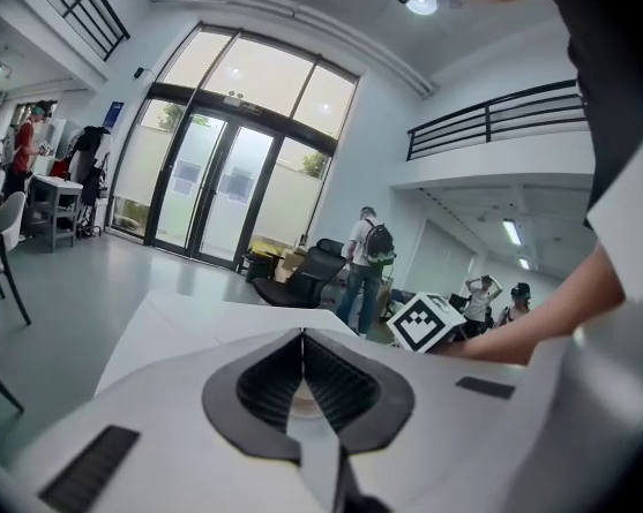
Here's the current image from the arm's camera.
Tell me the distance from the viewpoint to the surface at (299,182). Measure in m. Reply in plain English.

Approximately 2.76 meters.

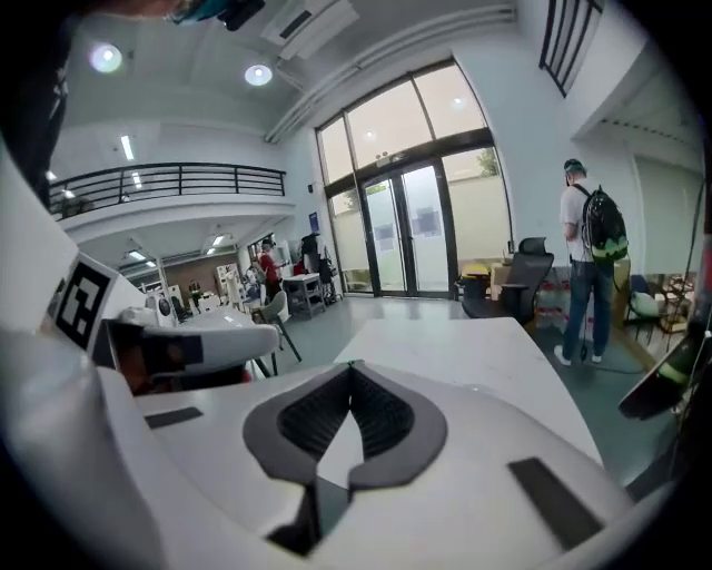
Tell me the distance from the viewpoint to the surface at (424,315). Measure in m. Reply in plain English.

Approximately 2.44 meters.

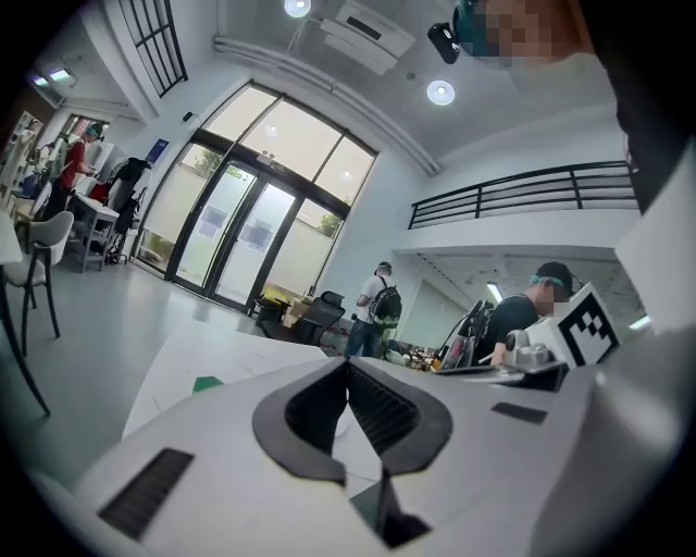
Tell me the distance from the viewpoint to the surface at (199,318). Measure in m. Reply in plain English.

Approximately 1.74 meters.

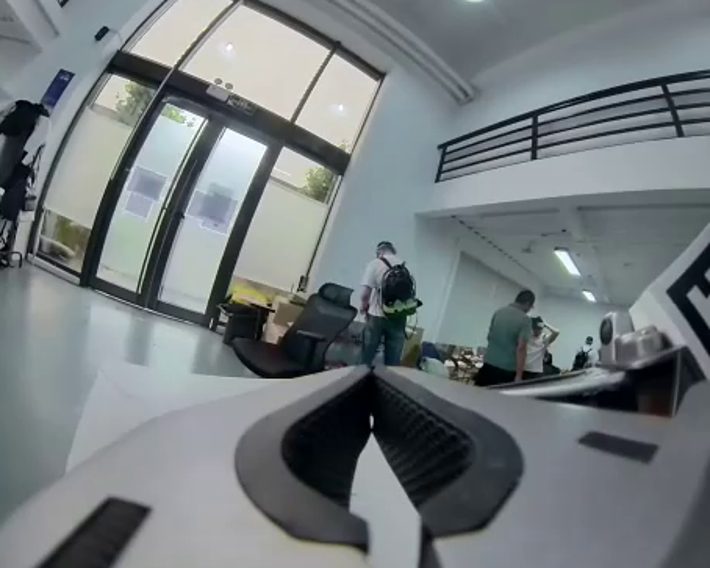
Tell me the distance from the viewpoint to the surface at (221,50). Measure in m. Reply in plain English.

Approximately 1.98 meters.

